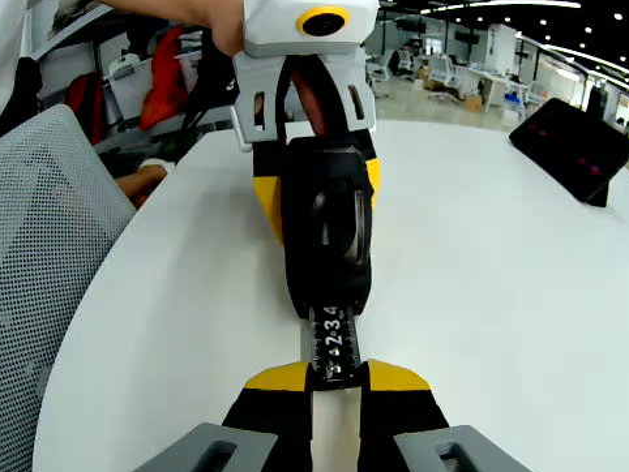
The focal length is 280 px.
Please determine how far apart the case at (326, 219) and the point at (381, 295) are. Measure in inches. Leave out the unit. 2.8
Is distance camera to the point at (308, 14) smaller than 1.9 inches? no
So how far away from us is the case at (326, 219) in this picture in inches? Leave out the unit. 5.2
